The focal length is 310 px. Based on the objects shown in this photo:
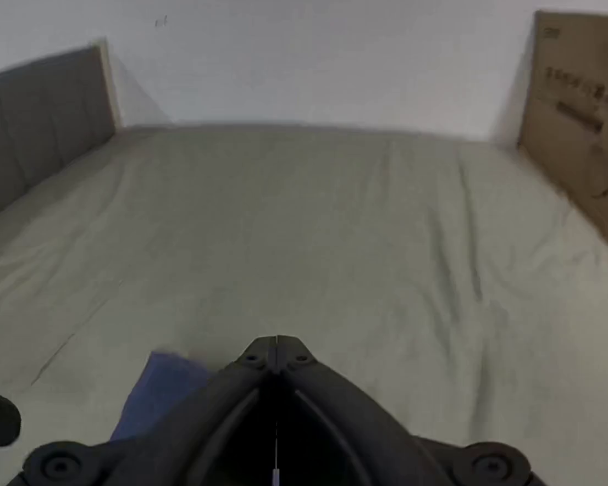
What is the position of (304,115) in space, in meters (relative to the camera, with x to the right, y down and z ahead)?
(0.007, -0.421, 0.976)

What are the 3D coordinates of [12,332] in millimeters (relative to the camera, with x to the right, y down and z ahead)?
(-399, 140, 296)

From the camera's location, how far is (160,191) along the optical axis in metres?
0.602

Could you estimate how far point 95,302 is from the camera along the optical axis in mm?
360

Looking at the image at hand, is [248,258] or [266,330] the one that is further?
[248,258]

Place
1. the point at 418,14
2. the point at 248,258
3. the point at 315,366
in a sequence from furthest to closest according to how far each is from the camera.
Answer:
the point at 418,14, the point at 248,258, the point at 315,366

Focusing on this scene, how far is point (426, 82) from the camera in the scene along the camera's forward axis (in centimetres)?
85.6

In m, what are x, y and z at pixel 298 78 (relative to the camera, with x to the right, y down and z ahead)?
(-0.010, -0.519, 0.899)

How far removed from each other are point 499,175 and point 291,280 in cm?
63.6

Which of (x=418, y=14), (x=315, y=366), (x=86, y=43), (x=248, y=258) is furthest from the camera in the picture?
(x=86, y=43)

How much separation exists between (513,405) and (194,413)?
0.348m

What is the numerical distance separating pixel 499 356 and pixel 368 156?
57.4 centimetres

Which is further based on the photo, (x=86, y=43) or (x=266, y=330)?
(x=86, y=43)

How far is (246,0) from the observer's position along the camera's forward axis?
0.748 metres

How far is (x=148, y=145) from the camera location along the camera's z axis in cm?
84.1

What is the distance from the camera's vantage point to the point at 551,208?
578mm

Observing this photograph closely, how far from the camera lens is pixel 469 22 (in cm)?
71.2

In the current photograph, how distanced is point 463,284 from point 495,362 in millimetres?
130

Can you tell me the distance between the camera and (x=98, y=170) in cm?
70.2

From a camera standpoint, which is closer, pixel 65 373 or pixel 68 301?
pixel 65 373

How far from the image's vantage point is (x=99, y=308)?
1.165ft

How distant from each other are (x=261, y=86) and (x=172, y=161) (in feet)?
1.355
